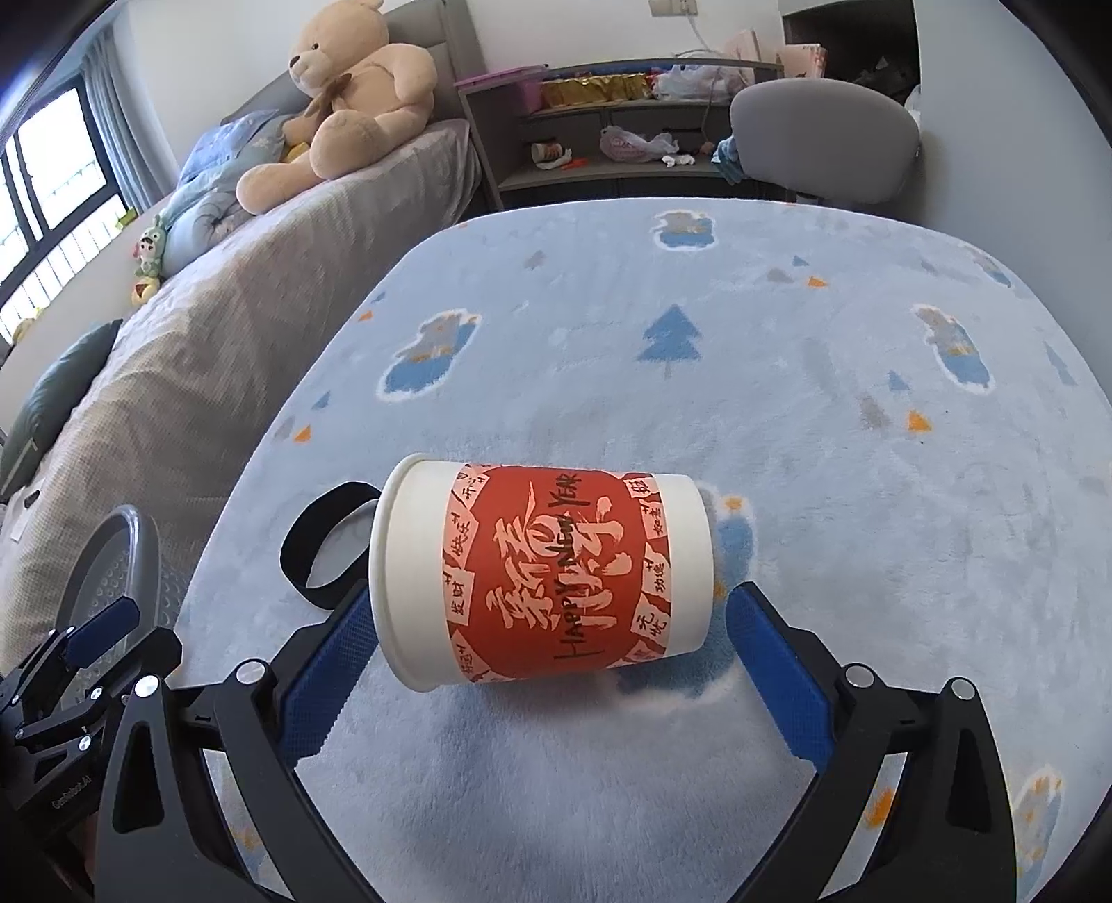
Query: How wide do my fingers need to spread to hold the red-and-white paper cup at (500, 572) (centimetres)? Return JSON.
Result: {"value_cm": 5.4}
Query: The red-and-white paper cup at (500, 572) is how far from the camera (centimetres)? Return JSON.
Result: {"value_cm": 9.3}
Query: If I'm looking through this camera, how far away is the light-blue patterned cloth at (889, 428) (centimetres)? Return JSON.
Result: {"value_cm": 15.8}
